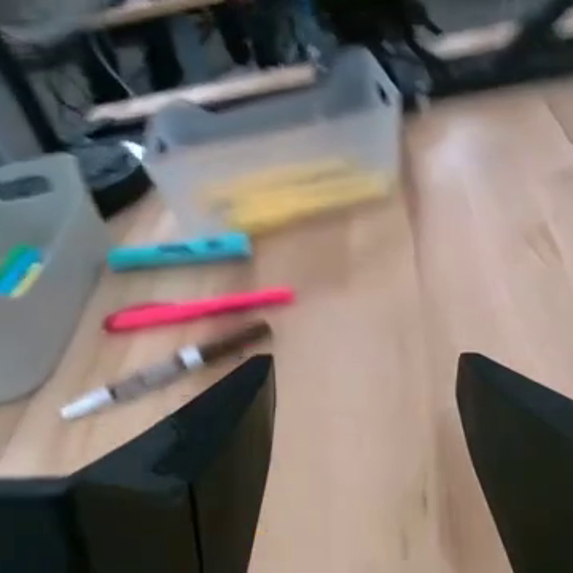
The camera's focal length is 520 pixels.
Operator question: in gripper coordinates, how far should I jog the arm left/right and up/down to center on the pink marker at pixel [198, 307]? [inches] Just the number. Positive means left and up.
3.9, -3.1
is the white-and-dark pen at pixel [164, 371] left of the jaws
Yes
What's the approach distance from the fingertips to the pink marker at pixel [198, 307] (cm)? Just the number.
23.6
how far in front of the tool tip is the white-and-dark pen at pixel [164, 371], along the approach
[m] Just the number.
0.193
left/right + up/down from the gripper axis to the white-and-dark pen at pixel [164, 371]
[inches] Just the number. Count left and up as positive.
4.4, -4.1
